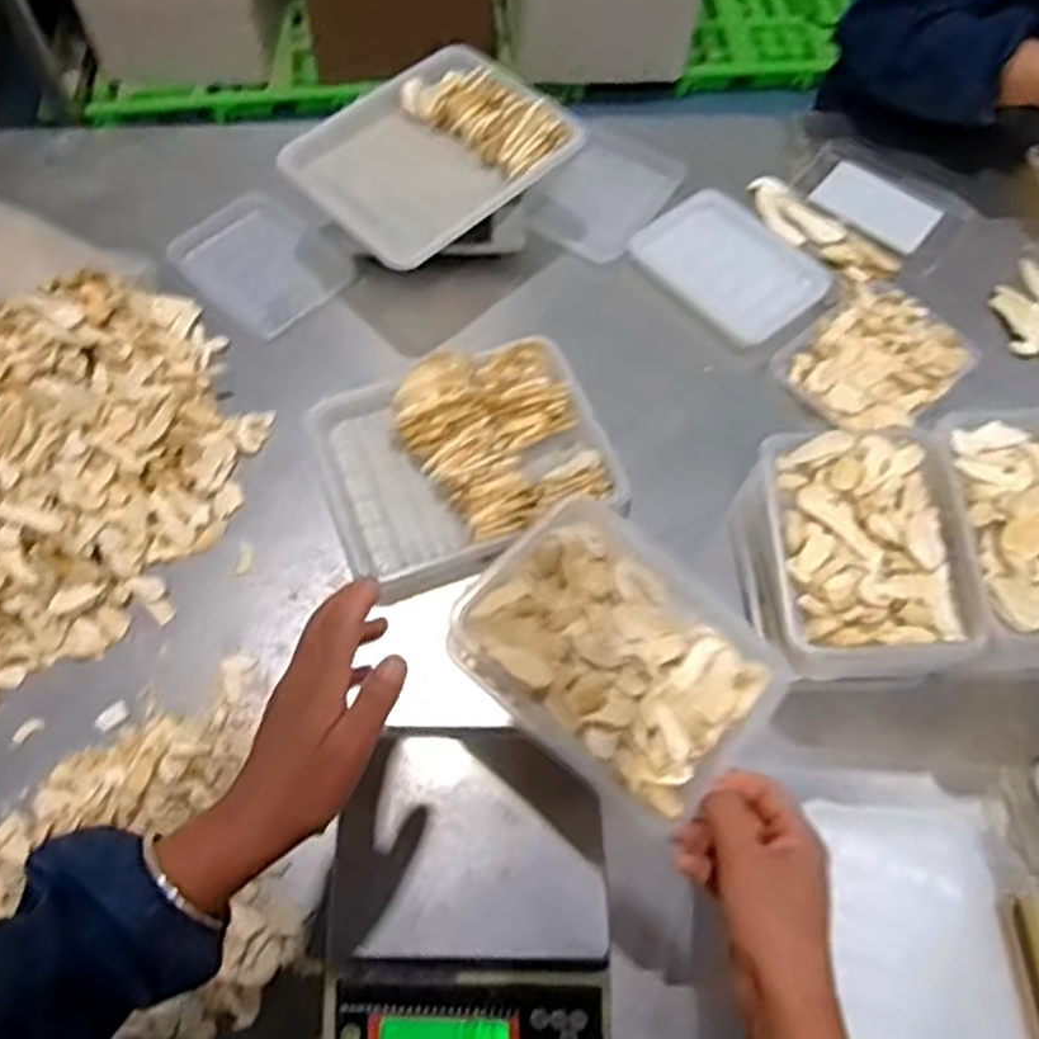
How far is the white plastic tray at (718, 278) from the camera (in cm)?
94.1
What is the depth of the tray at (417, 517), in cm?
82.7
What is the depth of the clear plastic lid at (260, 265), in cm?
97.6
